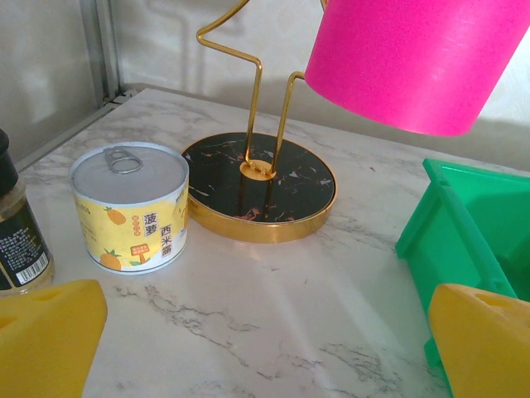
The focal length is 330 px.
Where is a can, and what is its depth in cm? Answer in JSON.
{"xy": [130, 207], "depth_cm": 19.0}
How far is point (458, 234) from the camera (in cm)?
19.9
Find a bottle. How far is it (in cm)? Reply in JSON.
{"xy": [16, 224], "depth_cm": 16.8}
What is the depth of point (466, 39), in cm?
11.4
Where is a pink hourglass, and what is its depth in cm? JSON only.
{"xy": [422, 58], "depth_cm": 11.7}
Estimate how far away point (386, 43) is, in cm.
11.9
